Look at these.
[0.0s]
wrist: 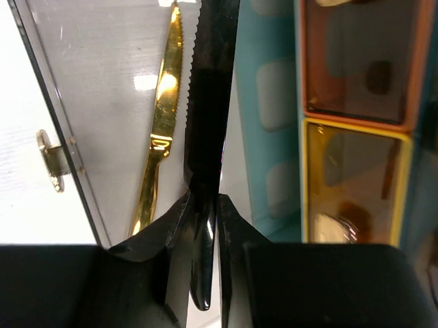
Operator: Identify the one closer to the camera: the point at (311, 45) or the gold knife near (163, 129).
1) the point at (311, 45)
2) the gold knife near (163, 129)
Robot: 1) the point at (311, 45)
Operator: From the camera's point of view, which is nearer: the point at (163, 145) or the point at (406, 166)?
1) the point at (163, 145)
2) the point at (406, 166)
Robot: 2) the point at (406, 166)
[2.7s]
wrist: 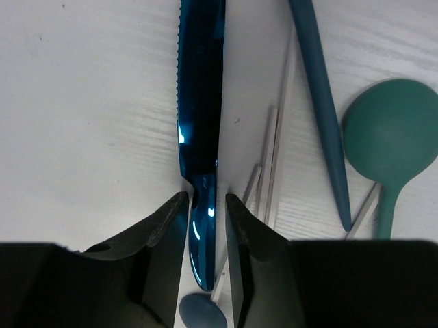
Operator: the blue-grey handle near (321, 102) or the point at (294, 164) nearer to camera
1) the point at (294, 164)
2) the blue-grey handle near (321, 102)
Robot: 2) the blue-grey handle near (321, 102)
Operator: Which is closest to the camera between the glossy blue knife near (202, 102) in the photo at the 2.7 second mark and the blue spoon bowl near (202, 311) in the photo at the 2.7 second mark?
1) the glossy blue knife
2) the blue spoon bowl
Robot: 1) the glossy blue knife
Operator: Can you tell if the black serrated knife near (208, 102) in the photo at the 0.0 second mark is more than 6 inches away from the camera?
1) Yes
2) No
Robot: 2) No
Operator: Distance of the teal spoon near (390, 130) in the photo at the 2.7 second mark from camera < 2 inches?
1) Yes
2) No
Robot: 2) No
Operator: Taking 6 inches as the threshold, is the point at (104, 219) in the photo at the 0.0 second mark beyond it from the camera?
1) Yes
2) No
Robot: 1) Yes
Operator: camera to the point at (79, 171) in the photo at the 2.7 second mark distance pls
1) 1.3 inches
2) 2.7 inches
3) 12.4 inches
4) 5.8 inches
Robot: 4) 5.8 inches
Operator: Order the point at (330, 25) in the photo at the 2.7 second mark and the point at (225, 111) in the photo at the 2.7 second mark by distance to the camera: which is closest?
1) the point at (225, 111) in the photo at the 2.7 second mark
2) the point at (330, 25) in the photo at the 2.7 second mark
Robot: 2) the point at (330, 25) in the photo at the 2.7 second mark
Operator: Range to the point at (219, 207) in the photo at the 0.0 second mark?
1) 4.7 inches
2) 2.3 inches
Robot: 1) 4.7 inches
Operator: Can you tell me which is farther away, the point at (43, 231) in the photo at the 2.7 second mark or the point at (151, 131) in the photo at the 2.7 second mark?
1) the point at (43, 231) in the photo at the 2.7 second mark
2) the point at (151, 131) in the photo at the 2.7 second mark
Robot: 1) the point at (43, 231) in the photo at the 2.7 second mark
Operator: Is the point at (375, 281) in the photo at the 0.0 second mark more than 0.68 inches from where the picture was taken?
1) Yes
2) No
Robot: 1) Yes
